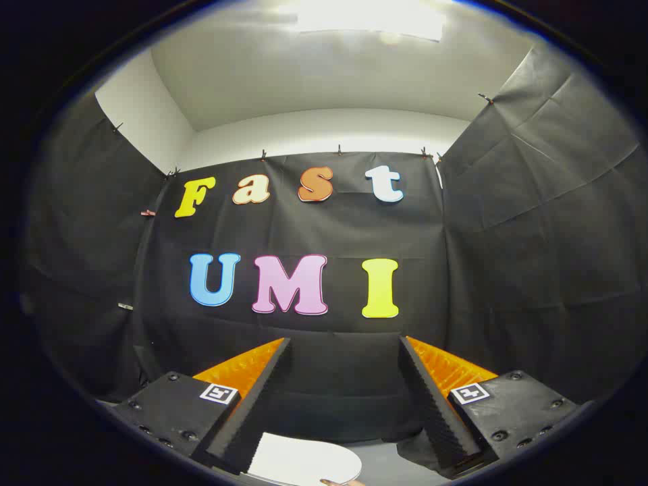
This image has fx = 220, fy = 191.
The photo places the point at column 285, row 117 at a depth of 207cm.
In this image, the depth of the point at column 312, row 256 is roughly 104cm.
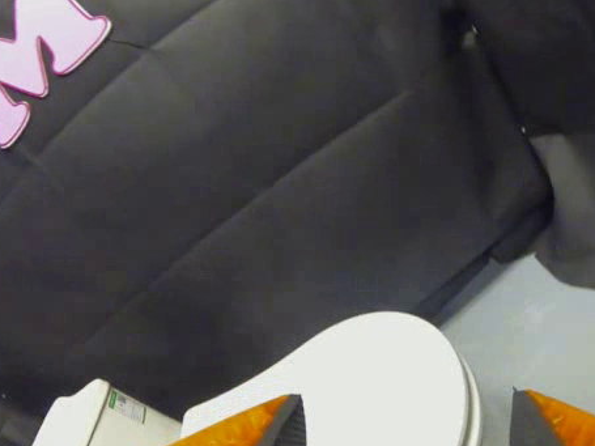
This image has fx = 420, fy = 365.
The photo places the cloth wall at column 242, row 179 at a depth of 88cm.
In this image, the depth of the point at column 267, row 0 is roughly 72cm.
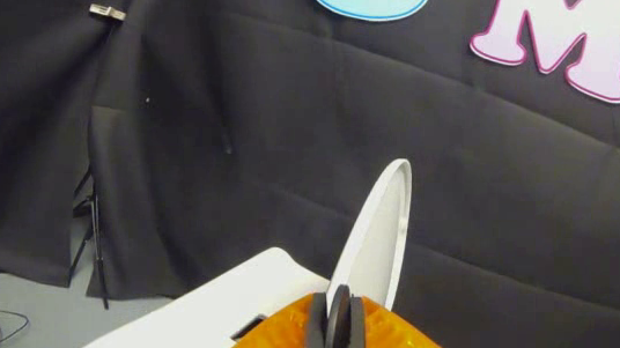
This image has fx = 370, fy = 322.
The photo places the point at column 211, row 160 at a depth of 103cm.
In this image, the depth of the tank at column 194, row 333 is roughly 37cm.
